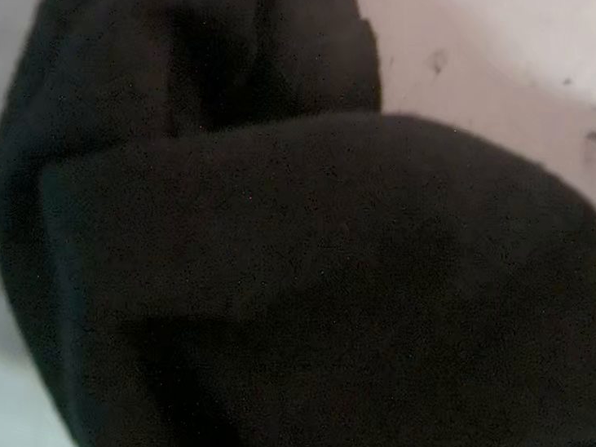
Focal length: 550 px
<question>Tell me the distance from the camera to the surface at (x=411, y=28). [centimetres] A rough figure will do.</question>
<answer>9 cm</answer>
<question>what depth is the surface at (x=538, y=21) at
[centimetres] A rough figure will do.</question>
<answer>9 cm</answer>
<question>Check: the surface at (x=526, y=91) nearer than 20 cm to camera?</question>
<answer>Yes</answer>
<question>Please tell me the depth of the surface at (x=542, y=39) as seen from the camera. [centimetres] A rough figure will do.</question>
<answer>9 cm</answer>
<question>How far back from the lens is the surface at (x=525, y=42)? [centimetres] A rough figure will do.</question>
<answer>9 cm</answer>
